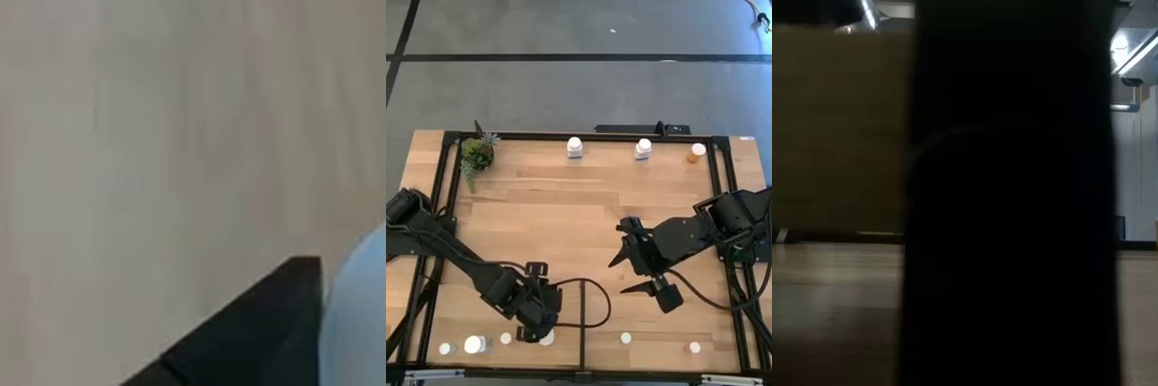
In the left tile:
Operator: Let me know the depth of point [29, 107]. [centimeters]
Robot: 24.3 centimeters.
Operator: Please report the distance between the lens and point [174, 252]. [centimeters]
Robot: 23.1 centimeters.
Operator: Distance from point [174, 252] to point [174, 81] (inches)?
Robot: 1.8 inches.
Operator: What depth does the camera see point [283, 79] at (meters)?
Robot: 0.172 meters.
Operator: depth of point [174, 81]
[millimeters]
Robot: 229 millimeters.
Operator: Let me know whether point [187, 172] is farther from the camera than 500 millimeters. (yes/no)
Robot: No.
